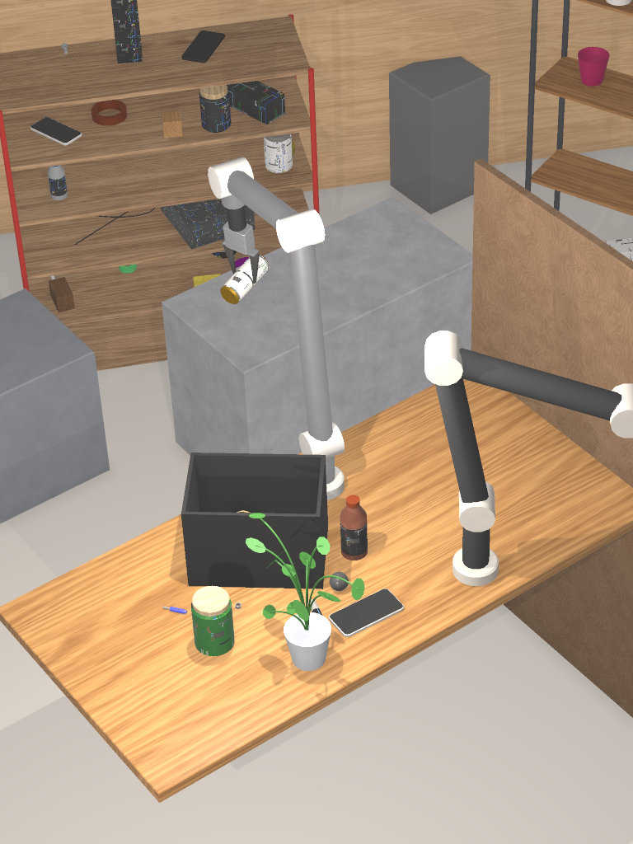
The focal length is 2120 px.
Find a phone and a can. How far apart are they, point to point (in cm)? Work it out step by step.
Phone: pixel (366, 612), depth ≈ 462.2 cm
Can: pixel (242, 281), depth ≈ 494.8 cm
Gap in the image plane ≈ 79.5 cm
Depth gap = 494.8 − 462.2 = 32.6 cm
Distance = √(gap in the image plane² + depth gap²) = √(79.5² + 32.6²) = 85.9 cm
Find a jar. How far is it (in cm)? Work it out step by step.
Pixel: (213, 621)
Opposite edges: (209, 586), (215, 655)
Apparent size = √((215 − 209)² + (655 − 586)²) = 69 px
Real size ≈ 15.4 cm
Depth = focal length × real size ÷ apparent size = 2120 × 15.4 ÷ 69 = 473.2 cm
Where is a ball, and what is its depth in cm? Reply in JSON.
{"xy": [337, 583], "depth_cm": 465.7}
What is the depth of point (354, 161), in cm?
711.2
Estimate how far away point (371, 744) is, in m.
5.308
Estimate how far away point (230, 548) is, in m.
4.628
